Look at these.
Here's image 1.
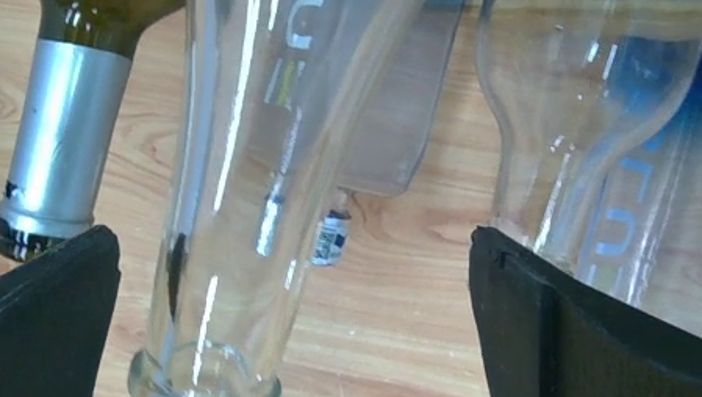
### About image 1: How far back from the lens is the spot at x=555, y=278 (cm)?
11.2

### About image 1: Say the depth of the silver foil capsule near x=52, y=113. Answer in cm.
19.5

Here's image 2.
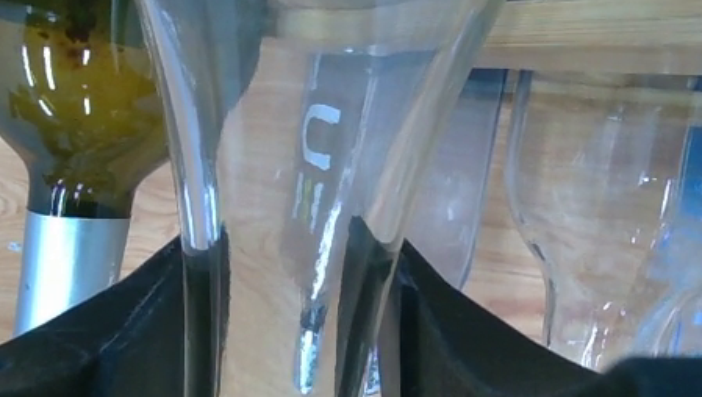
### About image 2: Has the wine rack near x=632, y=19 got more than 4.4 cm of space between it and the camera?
yes

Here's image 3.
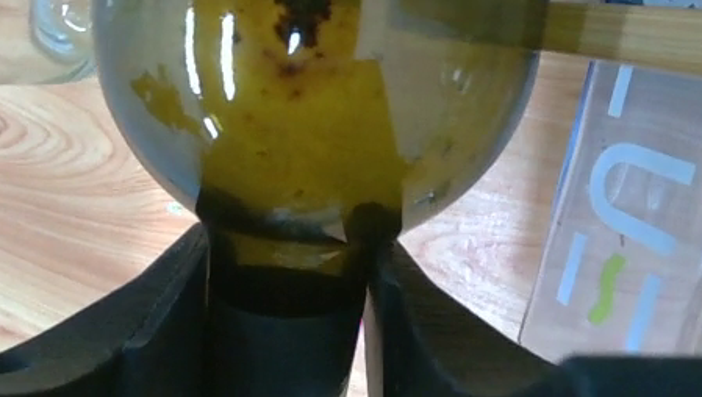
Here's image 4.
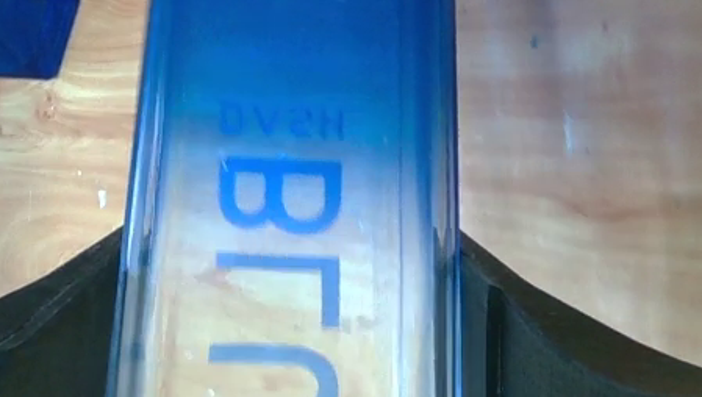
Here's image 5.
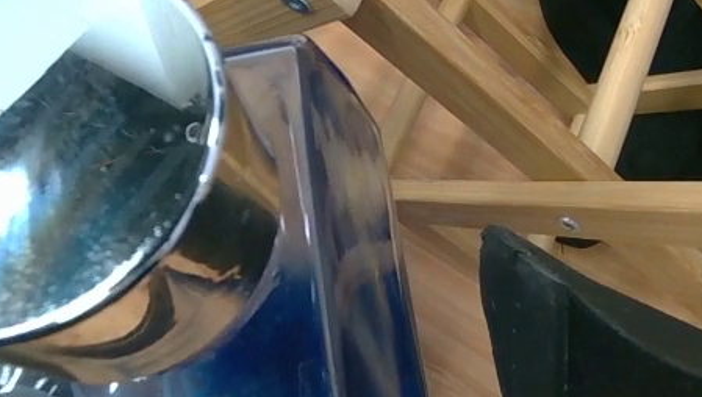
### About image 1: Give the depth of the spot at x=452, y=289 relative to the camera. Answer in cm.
35.6

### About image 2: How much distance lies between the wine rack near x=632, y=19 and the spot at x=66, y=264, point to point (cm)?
15.4

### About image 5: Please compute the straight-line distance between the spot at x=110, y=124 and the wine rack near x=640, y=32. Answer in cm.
19.6

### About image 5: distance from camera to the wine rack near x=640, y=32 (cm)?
21.3

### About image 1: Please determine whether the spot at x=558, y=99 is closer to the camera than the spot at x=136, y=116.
yes

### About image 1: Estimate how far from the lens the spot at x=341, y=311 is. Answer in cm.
36.0

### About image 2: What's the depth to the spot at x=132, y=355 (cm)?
8.2

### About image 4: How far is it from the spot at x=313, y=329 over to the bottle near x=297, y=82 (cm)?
4.4

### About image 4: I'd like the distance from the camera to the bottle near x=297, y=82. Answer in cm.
12.3

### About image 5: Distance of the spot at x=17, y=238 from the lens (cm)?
5.7

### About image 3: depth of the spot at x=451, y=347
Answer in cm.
8.4

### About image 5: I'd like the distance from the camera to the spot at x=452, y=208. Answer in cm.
22.9

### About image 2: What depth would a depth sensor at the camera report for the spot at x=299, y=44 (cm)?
10.7

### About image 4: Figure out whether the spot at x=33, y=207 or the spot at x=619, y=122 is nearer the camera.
spot at x=619, y=122

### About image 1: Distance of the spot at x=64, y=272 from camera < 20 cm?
yes

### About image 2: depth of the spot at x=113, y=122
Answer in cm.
17.1

